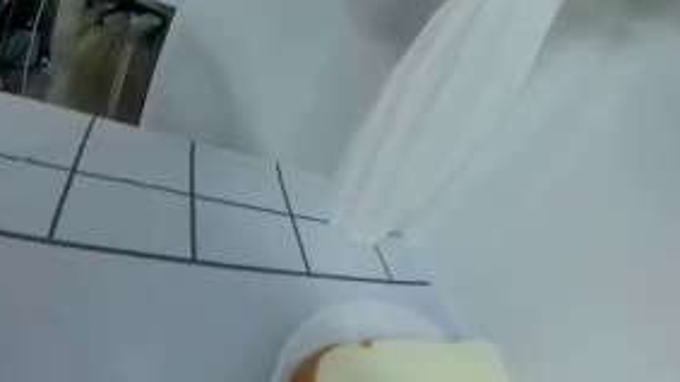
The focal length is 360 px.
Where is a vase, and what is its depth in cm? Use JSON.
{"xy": [455, 104], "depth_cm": 19.7}
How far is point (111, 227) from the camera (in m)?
0.160
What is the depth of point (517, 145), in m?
0.234
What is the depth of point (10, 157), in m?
0.152
